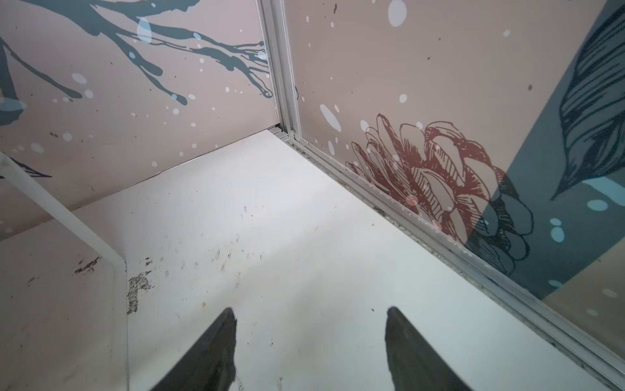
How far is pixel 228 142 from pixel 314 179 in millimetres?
251

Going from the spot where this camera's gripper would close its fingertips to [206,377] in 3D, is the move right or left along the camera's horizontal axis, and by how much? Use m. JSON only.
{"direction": "left", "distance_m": 0.032}

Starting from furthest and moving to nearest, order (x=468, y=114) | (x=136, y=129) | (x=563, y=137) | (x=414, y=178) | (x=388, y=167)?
(x=136, y=129)
(x=388, y=167)
(x=414, y=178)
(x=468, y=114)
(x=563, y=137)

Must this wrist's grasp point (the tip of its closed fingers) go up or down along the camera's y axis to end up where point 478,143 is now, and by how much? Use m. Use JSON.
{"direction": "up", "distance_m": 0.098}

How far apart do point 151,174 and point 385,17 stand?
467 millimetres

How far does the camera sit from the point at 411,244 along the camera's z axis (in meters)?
0.257

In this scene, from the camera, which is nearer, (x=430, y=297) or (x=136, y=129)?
(x=430, y=297)

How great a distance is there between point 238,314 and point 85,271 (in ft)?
0.710

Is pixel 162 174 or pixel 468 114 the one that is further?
pixel 162 174

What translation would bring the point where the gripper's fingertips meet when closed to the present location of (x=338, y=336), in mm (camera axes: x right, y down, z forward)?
(26, 72, 104)

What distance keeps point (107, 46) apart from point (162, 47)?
0.071m

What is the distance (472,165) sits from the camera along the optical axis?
24.3cm

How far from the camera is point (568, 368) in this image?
0.169 m

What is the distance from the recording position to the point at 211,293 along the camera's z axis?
0.237 meters

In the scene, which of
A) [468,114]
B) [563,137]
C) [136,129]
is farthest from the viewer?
[136,129]

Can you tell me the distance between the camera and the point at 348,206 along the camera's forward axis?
309mm

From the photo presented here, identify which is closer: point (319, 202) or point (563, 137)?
point (563, 137)

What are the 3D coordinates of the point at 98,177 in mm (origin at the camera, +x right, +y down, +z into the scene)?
(-378, -25, 388)

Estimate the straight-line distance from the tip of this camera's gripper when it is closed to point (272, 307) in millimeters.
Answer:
145

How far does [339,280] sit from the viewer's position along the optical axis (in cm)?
23.5

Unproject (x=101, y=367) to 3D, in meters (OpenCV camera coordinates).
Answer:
(-0.190, 0.148, 0.197)

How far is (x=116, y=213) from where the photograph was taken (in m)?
0.343

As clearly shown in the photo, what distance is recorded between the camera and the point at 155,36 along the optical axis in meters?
0.350

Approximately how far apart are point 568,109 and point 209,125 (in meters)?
0.506

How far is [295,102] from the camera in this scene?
0.496m

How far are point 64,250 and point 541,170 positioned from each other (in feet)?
1.842

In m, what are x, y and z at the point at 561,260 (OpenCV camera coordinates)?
(0.246, 0.063, 0.215)
